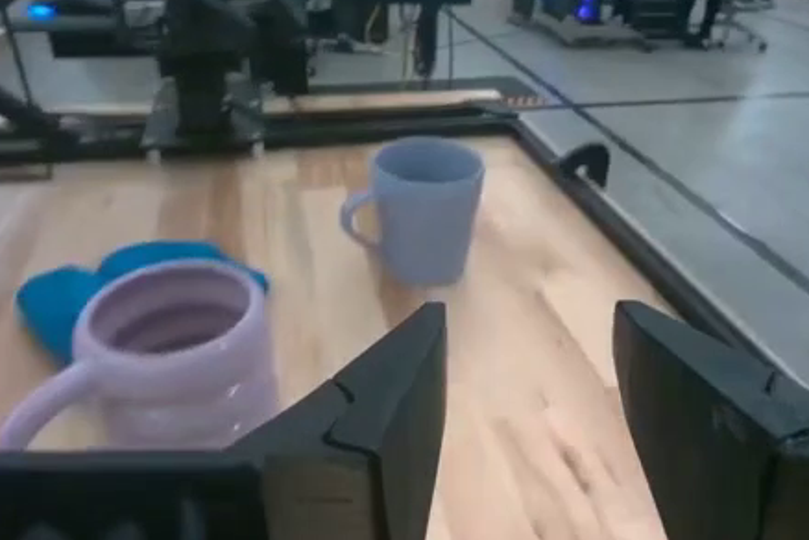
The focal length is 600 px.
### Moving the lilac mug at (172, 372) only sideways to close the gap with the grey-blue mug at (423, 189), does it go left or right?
right

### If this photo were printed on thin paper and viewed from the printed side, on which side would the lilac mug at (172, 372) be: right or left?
left

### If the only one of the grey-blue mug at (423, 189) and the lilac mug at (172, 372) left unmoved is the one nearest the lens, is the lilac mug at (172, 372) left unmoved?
yes

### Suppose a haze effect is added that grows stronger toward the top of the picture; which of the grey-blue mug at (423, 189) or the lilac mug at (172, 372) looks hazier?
the grey-blue mug

